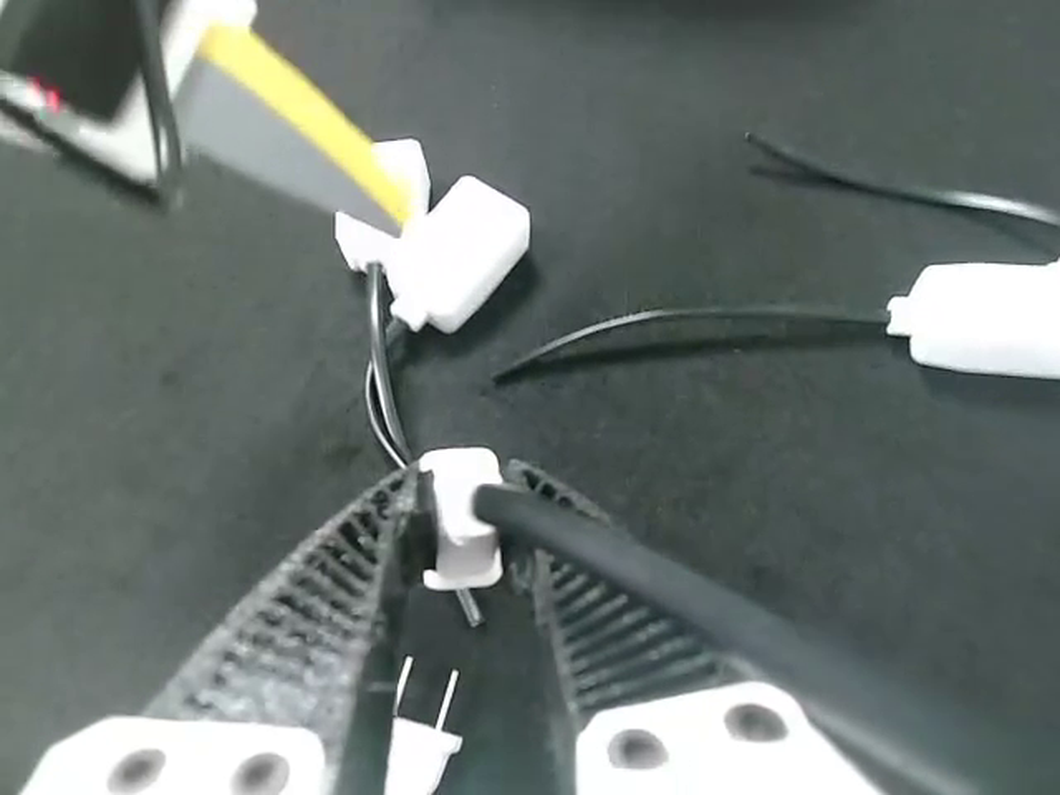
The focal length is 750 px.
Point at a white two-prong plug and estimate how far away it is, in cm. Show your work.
Location: (459, 532)
Edge pixels: (458, 447), (466, 588)
Size in pixels = sqrt((466 - 458)^2 + (588 - 447)^2) = 141 px
True size: about 2.5 cm
Distance from the camera = focal length * true size / size in pixels = 750 * 2.5 / 141 = 13.3 cm
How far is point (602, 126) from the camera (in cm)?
30.5
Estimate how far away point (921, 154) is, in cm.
28.1
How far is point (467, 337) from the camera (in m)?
0.258
